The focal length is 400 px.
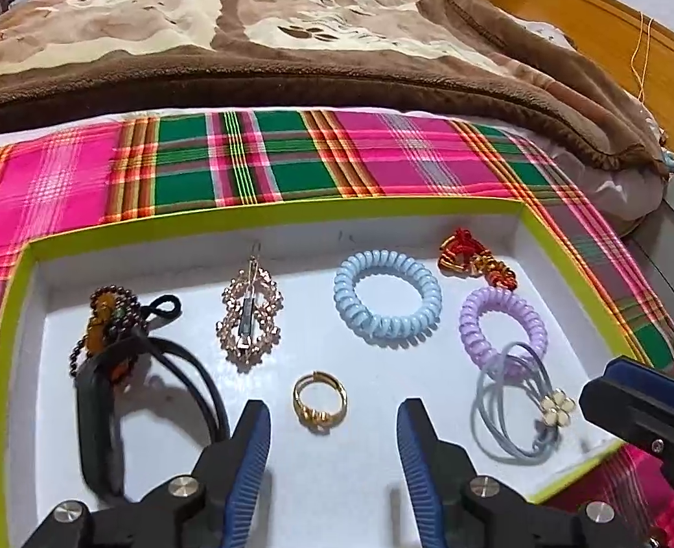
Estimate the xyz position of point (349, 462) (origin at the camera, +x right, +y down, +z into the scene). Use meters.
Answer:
(0.005, 0.070, 0.137)

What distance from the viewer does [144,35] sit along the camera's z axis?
0.578 m

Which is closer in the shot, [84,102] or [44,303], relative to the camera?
[44,303]

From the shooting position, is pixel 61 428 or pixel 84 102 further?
pixel 84 102

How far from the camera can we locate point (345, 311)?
0.586 ft

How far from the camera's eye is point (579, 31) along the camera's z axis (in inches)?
42.76

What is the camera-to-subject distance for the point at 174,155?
0.245 meters

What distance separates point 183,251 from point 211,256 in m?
0.014

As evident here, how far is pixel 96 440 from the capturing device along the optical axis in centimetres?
10.5

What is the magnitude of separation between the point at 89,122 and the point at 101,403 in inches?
14.05

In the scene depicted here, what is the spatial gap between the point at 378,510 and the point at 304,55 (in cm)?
59.7

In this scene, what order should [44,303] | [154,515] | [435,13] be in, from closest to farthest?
[154,515] → [44,303] → [435,13]

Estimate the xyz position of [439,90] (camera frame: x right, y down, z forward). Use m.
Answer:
(0.130, -0.236, 0.461)

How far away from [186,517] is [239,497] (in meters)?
0.014

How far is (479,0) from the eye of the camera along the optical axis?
1.199 metres

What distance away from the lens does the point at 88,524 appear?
0.193 feet

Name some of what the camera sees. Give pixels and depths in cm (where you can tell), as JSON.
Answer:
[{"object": "gold ring", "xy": [318, 403]}, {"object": "dark bead bracelet", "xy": [101, 328]}, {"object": "purple spiral tie", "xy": [502, 325]}, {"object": "brown blanket", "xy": [240, 30]}, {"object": "wooden headboard", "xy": [629, 43]}, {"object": "red-gold ornament", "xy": [477, 260], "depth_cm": 21.6}]

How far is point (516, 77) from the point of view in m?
0.823
